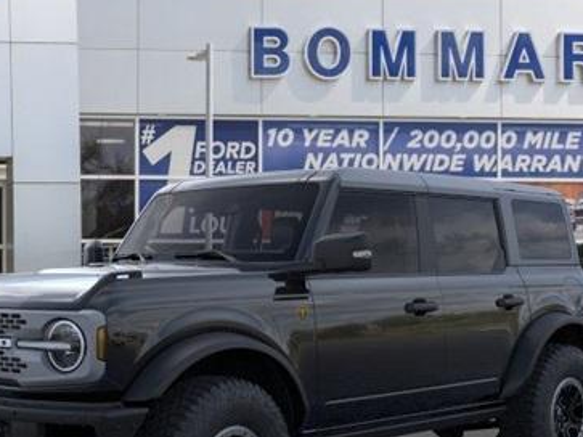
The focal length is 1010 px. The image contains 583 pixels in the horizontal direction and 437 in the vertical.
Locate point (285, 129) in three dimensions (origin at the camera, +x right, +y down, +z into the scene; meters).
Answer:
(-0.13, -1.76, 20.13)

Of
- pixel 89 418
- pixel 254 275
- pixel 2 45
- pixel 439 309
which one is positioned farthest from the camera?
pixel 2 45

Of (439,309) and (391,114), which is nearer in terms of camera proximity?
(439,309)

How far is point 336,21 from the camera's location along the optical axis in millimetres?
20135

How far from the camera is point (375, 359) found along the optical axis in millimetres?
5690

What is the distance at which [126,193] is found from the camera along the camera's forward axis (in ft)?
64.8

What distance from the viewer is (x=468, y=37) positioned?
20469mm

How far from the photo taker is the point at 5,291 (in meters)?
4.83

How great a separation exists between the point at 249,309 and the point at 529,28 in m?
17.1

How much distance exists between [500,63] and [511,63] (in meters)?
0.22

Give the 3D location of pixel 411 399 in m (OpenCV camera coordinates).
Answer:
(0.71, 1.06, 5.94)

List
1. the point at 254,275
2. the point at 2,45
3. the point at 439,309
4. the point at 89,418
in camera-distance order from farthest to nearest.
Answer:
1. the point at 2,45
2. the point at 439,309
3. the point at 254,275
4. the point at 89,418

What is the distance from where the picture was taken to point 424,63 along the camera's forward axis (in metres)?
20.5

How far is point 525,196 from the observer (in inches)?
287

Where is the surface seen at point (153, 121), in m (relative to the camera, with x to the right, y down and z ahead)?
(-2.70, -1.89, 19.73)

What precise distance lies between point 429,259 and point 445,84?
1473 centimetres

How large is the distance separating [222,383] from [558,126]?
17.5m

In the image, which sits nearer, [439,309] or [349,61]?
[439,309]

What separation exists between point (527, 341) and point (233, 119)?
45.2ft

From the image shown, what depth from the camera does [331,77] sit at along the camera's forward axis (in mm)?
20060

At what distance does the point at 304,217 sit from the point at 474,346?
1491 millimetres

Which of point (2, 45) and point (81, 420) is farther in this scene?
point (2, 45)

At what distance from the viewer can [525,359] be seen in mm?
6666
